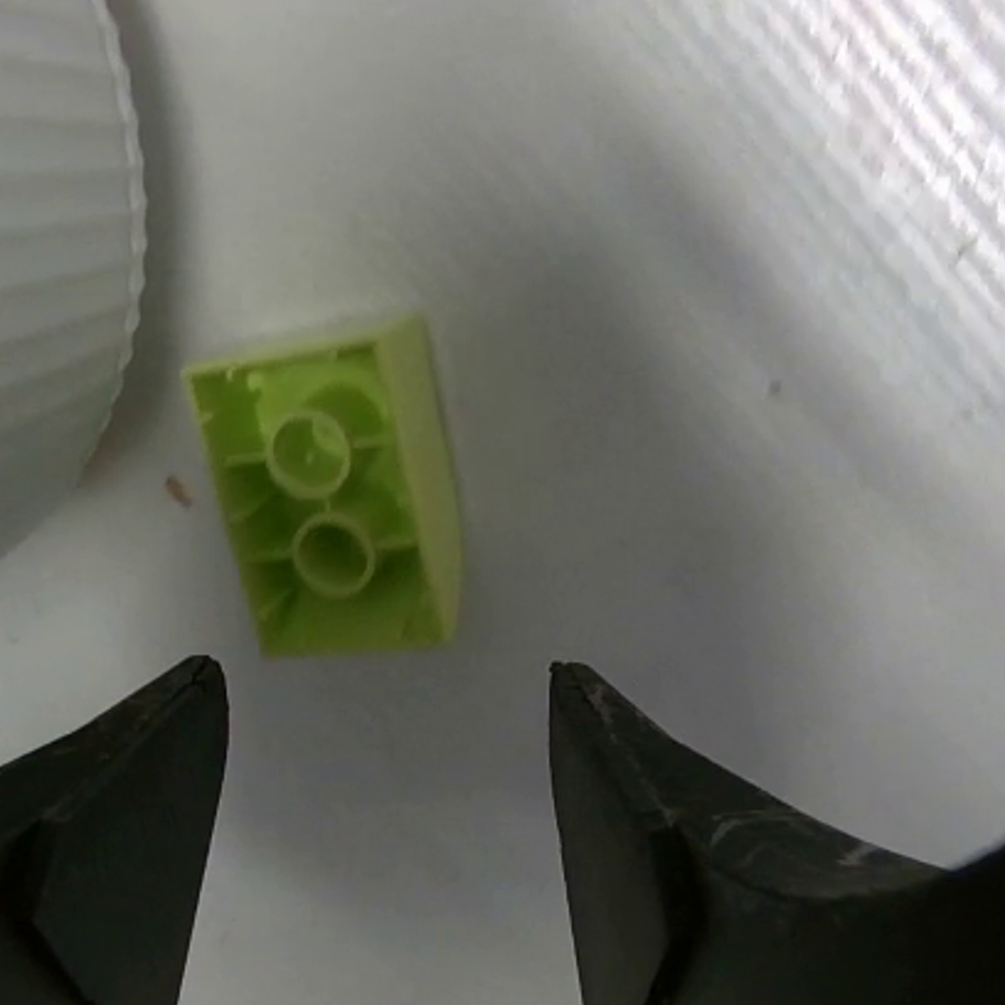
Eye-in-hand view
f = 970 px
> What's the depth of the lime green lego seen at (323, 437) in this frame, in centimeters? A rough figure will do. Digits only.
14
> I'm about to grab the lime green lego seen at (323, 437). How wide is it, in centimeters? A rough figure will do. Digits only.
4
